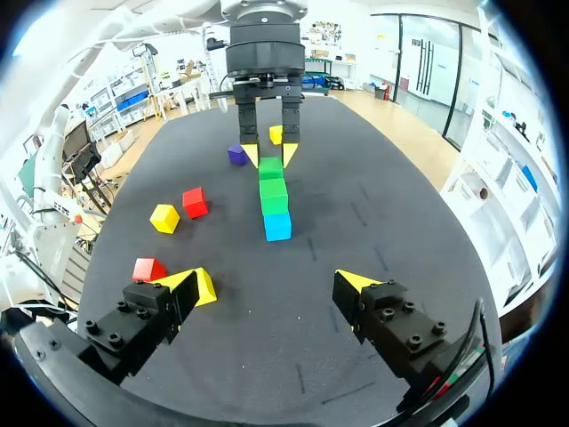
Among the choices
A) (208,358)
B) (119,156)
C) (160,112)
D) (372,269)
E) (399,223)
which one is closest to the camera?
(208,358)

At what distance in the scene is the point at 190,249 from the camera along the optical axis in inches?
9.02

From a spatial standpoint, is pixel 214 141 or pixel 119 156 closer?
pixel 214 141

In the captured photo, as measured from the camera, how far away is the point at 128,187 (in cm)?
33.9

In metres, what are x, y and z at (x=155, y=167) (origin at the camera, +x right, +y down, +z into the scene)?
(-0.276, -0.093, 0.377)

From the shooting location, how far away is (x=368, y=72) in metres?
3.47

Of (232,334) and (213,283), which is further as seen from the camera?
(213,283)

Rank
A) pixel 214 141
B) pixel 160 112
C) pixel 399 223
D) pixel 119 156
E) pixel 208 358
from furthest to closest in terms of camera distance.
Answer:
pixel 160 112, pixel 119 156, pixel 214 141, pixel 399 223, pixel 208 358

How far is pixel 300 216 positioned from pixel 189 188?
20.1 centimetres

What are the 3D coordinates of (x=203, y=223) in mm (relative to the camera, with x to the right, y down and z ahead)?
(-99, 24, 258)

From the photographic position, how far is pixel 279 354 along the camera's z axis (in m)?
0.14

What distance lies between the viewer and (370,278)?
186 millimetres

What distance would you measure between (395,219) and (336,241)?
108 millimetres

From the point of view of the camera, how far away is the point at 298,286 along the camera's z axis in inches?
7.50

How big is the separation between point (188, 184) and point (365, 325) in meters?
0.34

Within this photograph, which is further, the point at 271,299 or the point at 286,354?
the point at 271,299

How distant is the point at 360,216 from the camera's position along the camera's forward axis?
0.814 feet

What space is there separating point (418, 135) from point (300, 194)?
2.98 m

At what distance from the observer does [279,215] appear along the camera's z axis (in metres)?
0.22

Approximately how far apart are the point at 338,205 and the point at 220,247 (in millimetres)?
176

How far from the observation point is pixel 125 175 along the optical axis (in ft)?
5.84

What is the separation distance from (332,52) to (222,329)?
4970mm

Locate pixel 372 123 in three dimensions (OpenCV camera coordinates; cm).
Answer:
(143.4, -120.1, 223.0)
